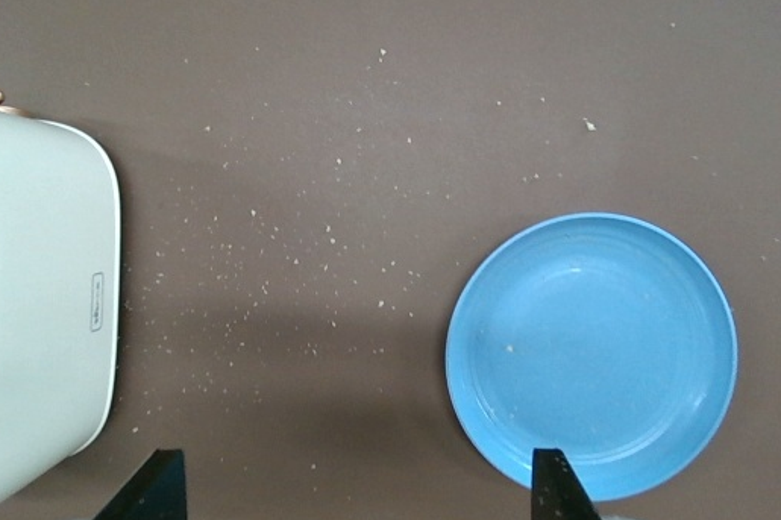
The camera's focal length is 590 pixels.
[request] Project the fingertip-to-blue plate at x=593, y=335 vector onto the approach axis: how long is it? Tell me briefly.
[reply] Estimated 249 millimeters.
[request] Align with the blue plate at x=593, y=335: left or right? Tell me briefly.
[reply] Right for the blue plate at x=593, y=335.
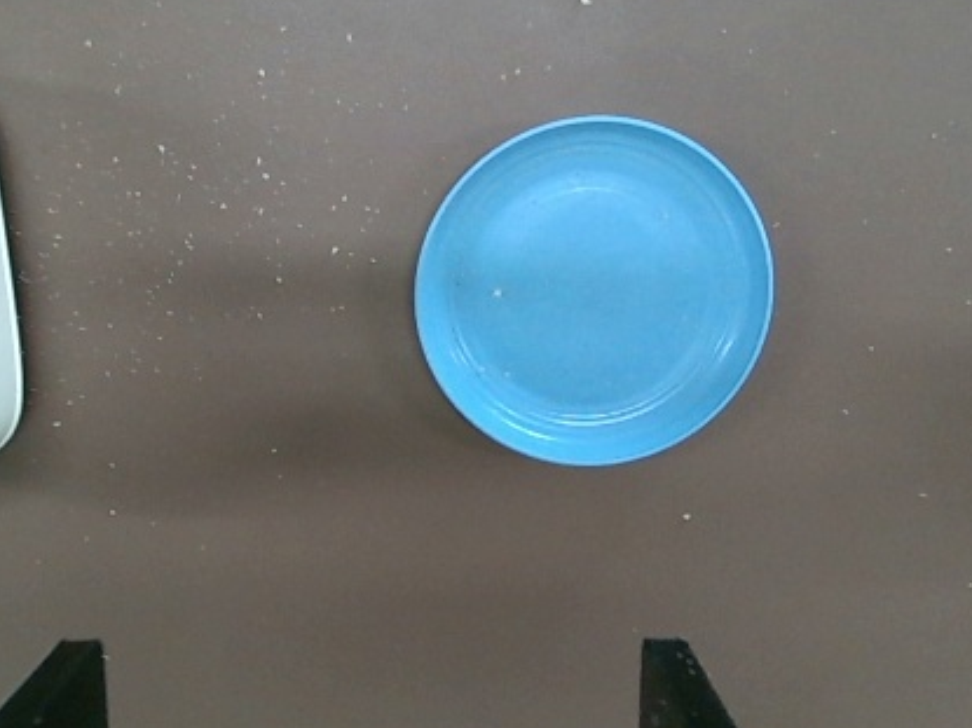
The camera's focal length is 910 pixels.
[request] Project the fingertip-to-blue plate at x=596, y=272 vector onto the approach axis: how long is it? Tell me briefly.
[reply] Estimated 358 millimeters.
[request] Align with the blue plate at x=596, y=272: left or right? Tell me briefly.
[reply] Right for the blue plate at x=596, y=272.
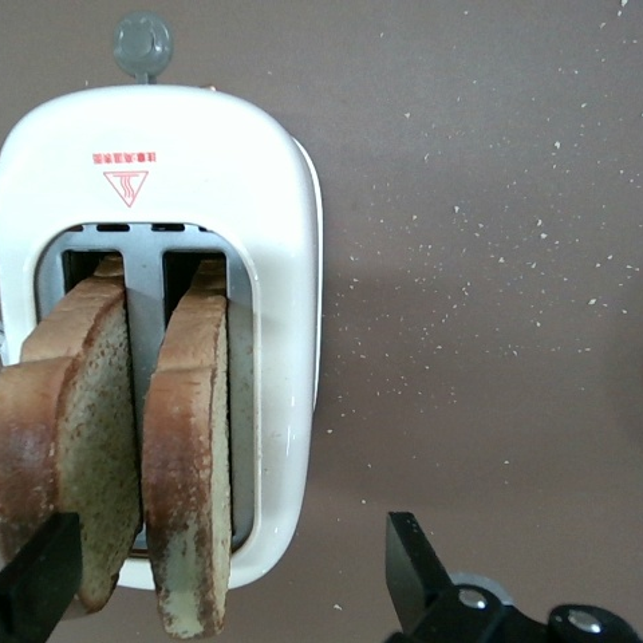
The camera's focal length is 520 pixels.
[request] Align with the bread at x=63, y=449: left or right? Tell me briefly.
[reply] Left for the bread at x=63, y=449.
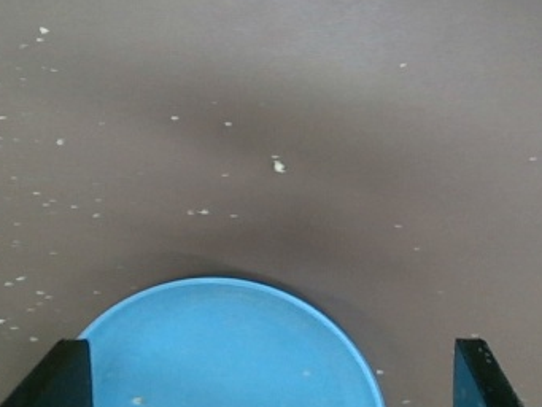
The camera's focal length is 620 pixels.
[request] Align with the blue plate at x=232, y=391: left or right? Tell me briefly.
[reply] Left for the blue plate at x=232, y=391.
